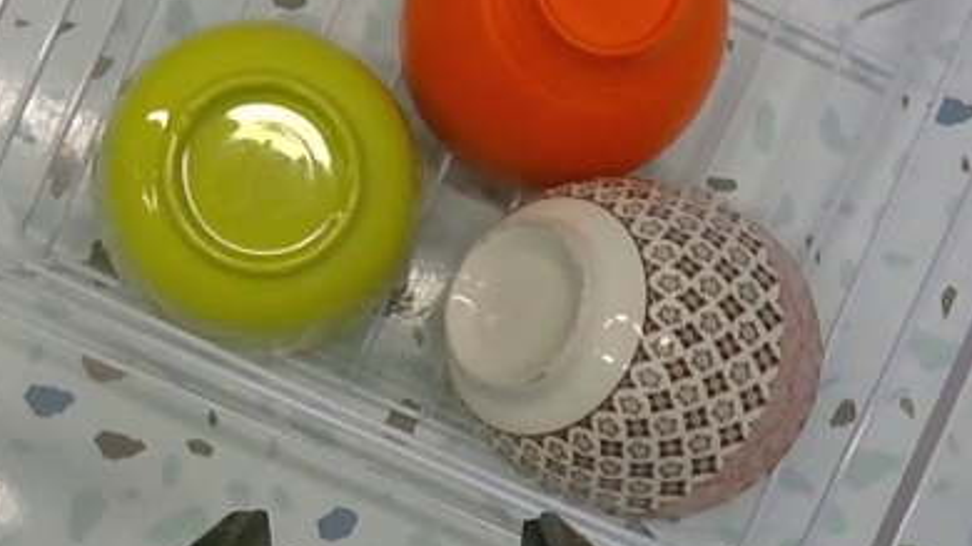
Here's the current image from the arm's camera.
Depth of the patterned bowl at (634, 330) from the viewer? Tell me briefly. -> Somewhere near 0.279m.
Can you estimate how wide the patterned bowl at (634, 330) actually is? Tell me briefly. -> Close to 0.110m.
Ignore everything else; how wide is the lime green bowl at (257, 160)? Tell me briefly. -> roughly 0.096m
